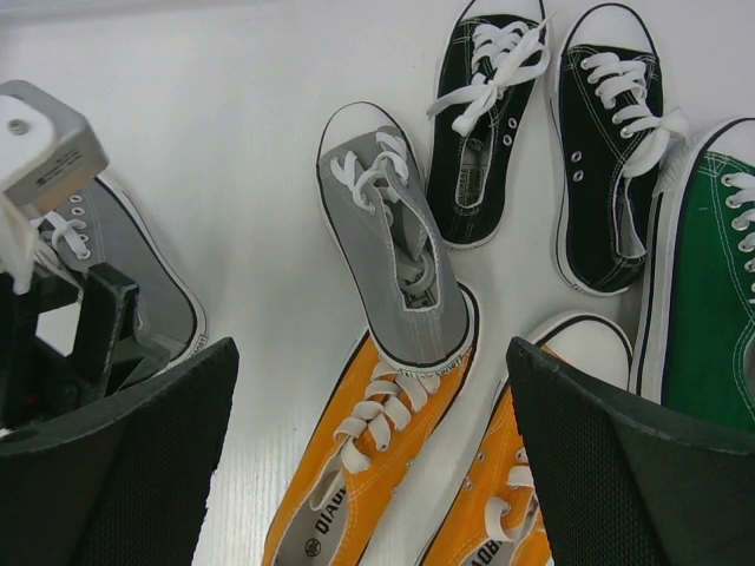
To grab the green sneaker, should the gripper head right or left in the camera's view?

right

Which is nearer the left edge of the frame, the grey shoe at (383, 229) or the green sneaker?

the grey shoe

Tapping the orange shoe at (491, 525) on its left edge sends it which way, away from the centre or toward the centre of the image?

away from the centre

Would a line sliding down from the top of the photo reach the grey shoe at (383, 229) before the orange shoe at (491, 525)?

yes

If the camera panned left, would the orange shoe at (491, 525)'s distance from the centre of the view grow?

yes

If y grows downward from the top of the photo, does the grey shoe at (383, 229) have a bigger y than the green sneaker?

no

